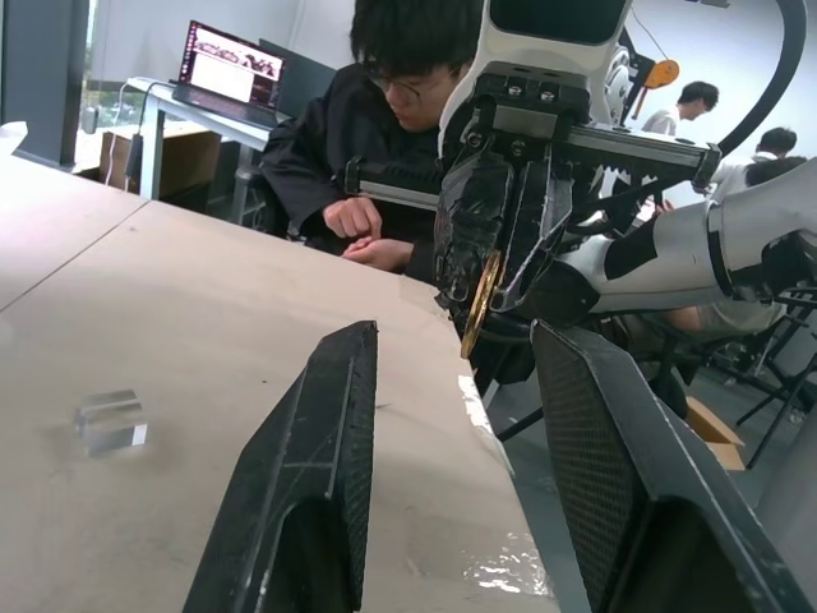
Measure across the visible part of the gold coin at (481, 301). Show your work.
Physical size ≈ 2.4 cm
Endpoints: (462, 356), (499, 251)
Apparent size = √((499 − 462)² + (356 − 251)²) = 111 px
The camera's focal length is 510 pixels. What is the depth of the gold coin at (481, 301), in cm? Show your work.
Depth = focal length × physical size ÷ apparent size = 510 × 2.4 ÷ 111 = 11.0 cm
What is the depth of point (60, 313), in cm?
36.9
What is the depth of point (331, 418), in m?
0.07
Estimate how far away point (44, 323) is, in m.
0.35
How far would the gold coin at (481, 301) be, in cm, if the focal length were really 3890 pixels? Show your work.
Depth = focal length × physical size ÷ apparent size = 3890 × 2.4 ÷ 111 = 84.1 cm
